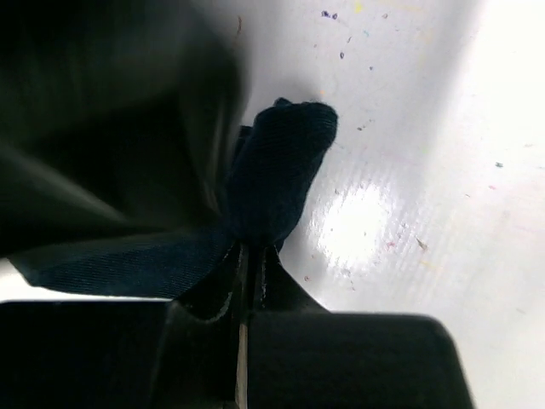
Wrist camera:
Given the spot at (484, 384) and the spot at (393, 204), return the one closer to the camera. the spot at (393, 204)
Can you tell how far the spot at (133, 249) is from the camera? 15.3 cm
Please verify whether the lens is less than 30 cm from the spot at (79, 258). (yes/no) yes
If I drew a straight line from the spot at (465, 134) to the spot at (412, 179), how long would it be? 2.9 cm
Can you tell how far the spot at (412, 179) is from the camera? 14.9 cm
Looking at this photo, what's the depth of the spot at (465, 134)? 14.2 cm
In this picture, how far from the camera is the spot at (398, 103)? 14.1 cm
